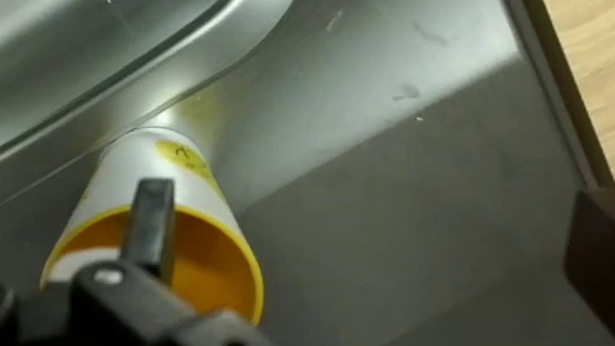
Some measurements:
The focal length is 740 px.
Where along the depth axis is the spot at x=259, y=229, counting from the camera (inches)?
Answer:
17
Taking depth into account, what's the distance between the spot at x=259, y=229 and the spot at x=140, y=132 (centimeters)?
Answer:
9
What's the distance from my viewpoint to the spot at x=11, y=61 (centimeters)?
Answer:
50
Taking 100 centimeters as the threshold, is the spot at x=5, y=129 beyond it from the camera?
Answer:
No
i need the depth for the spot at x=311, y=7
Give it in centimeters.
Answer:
39
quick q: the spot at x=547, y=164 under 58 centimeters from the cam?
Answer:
Yes
